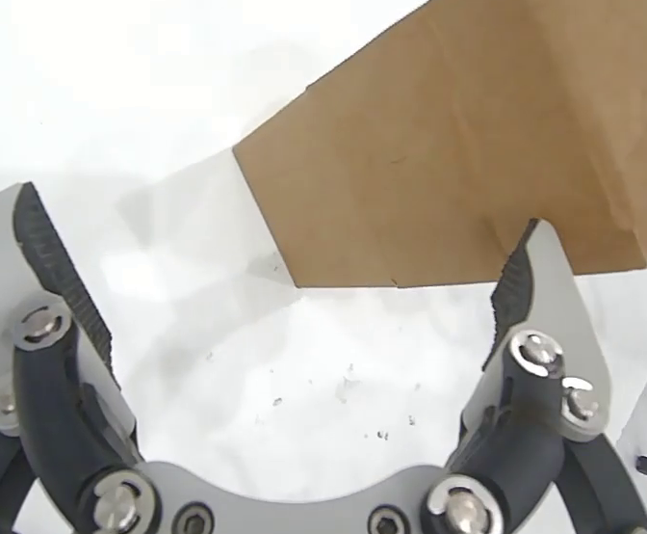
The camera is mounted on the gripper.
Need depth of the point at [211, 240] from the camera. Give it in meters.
0.22 meters
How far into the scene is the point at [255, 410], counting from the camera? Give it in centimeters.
23 centimeters
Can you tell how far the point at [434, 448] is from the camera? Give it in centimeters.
28 centimeters
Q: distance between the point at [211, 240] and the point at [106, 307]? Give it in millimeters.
56 millimeters
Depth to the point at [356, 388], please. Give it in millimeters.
257 millimeters
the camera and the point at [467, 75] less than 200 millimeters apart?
yes
